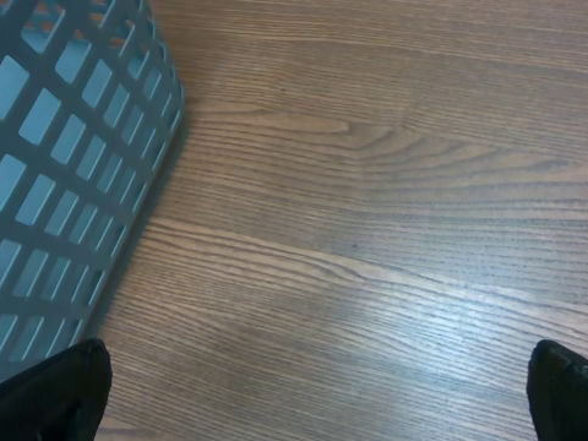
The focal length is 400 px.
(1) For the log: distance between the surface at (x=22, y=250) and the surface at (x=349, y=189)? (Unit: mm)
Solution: 232 mm or so.
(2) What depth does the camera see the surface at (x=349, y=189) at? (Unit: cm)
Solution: The camera is 34.1 cm from the surface at (x=349, y=189).
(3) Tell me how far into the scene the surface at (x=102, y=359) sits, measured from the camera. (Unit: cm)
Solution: Maybe 8.8 cm.
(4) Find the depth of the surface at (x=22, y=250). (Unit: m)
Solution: 0.212 m, roughly.
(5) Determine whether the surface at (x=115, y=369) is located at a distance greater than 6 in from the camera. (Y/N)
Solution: N
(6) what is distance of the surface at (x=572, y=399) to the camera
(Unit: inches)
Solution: Close to 2.5 in.
